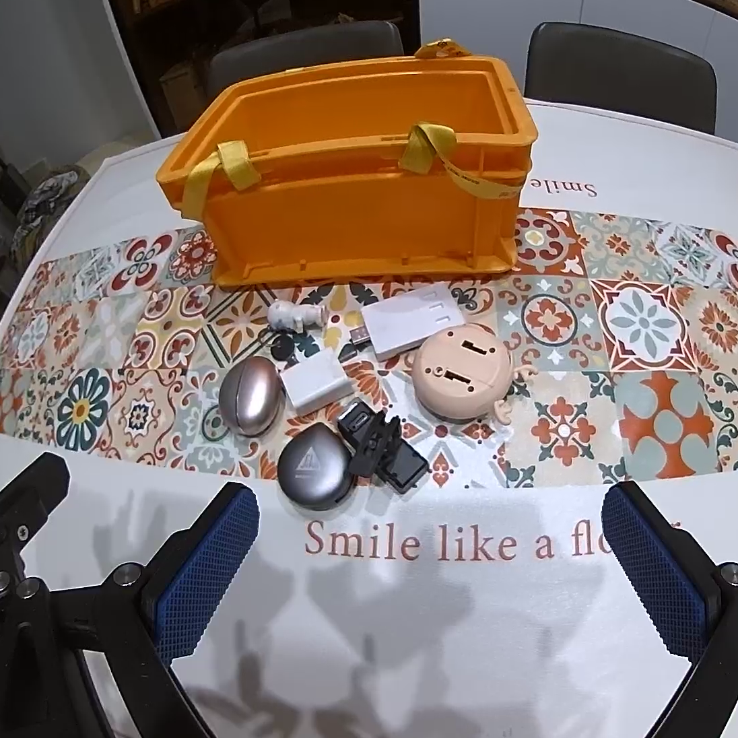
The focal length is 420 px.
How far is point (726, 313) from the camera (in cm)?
34.8
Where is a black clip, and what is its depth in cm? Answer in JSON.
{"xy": [384, 450], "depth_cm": 26.4}
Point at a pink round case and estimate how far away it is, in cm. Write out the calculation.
Position in the image: (461, 373)
Opposite edges: (413, 387), (510, 360)
Apparent span = sqrt((510 - 413)^2 + (387 - 360)^2) = 101 px
Actual span ≈ 7.0 cm
Distance from the camera = focal length * actual span / apparent span = 420 * 7.0 / 101 = 29.1 cm
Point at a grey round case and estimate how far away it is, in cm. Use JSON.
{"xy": [314, 465], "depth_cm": 26.4}
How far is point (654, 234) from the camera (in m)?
0.40
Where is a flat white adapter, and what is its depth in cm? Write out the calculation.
Position in the image: (414, 322)
Opposite edges: (368, 335), (456, 301)
Apparent span = sqrt((456 - 368)^2 + (335 - 301)^2) = 94 px
Actual span ≈ 7.6 cm
Distance from the camera = focal length * actual span / apparent span = 420 * 7.6 / 94 = 34.0 cm
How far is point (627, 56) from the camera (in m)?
0.49
